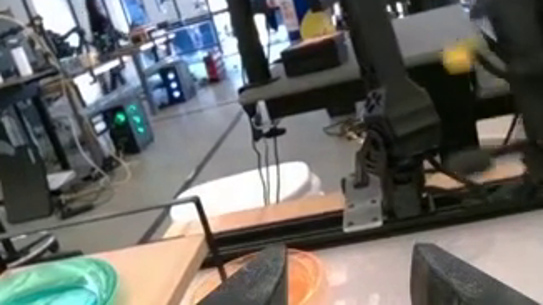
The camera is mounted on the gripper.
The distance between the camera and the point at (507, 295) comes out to 7.7 centimeters.
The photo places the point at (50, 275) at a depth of 41.6 centimeters.
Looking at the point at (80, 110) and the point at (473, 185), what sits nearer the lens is the point at (473, 185).
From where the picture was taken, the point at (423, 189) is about 68.7 centimeters away.
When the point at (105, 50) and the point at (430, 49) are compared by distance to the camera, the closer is the point at (430, 49).
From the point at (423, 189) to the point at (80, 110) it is 417.4 centimeters.
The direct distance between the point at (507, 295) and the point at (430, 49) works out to 92.8 centimeters.
